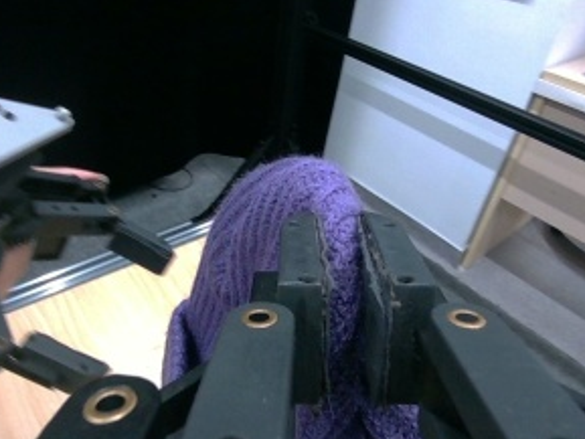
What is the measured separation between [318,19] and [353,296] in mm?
1459

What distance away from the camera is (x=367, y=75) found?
160.2cm

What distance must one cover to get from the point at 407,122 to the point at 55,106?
1.143 meters

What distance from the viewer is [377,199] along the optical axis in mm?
1780

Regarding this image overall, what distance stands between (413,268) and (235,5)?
162.3cm

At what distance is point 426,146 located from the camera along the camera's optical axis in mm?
1516

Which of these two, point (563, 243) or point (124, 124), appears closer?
point (124, 124)

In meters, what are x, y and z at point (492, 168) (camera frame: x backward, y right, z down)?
(-1.360, 0.628, -0.158)

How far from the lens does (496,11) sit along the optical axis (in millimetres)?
1176

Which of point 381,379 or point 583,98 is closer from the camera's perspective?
point 381,379

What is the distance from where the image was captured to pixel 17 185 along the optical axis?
23.8 cm

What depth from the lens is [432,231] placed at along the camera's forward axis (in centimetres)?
162.0

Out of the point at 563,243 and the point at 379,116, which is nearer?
the point at 379,116

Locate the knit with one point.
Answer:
[264,229]

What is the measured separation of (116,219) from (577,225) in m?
1.358

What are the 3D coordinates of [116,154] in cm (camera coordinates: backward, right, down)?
(-158.8, -63.0, -23.2)

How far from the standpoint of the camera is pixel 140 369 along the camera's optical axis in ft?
1.672

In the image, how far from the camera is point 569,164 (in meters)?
1.215
